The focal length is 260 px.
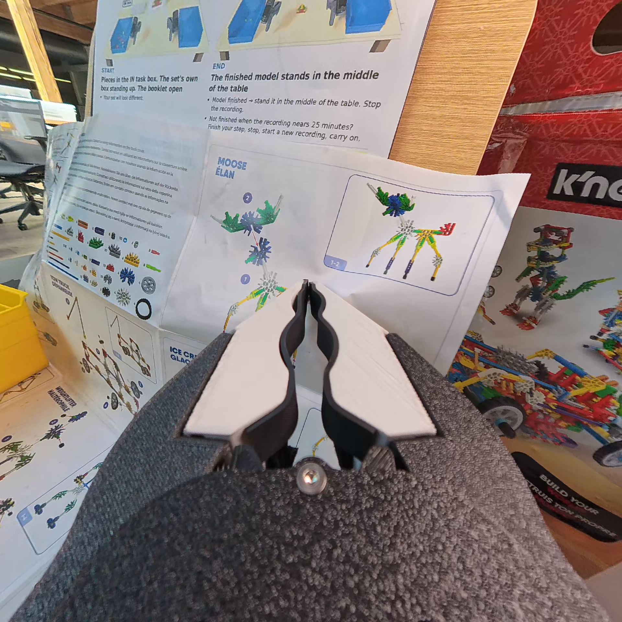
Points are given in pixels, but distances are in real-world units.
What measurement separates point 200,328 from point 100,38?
0.893ft

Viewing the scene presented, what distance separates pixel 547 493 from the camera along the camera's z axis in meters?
0.19

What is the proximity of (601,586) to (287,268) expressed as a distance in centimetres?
33.3

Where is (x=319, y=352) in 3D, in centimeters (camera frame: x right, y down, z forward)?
(0.5, 2.3, 14.7)

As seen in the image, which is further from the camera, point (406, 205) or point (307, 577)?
point (406, 205)

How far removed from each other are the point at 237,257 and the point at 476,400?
227mm

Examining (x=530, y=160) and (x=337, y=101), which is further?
(x=530, y=160)

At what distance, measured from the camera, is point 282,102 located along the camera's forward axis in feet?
0.52

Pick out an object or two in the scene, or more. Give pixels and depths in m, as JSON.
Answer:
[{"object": "yellow bin", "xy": [13, 336], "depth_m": 0.285}, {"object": "propped-up booklet", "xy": [303, 208], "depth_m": 0.152}]

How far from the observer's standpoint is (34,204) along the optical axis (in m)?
2.68

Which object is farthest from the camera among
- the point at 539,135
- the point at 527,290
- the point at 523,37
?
the point at 527,290

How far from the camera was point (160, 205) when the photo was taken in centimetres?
18.9

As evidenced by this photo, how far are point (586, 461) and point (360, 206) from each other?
220mm

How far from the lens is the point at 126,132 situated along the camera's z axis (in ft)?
0.69

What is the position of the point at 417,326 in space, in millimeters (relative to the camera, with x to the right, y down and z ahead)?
(51, 7, 126)

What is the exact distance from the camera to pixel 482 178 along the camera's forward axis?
0.384 ft

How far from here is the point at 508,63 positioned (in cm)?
11.9

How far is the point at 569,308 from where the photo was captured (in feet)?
0.57
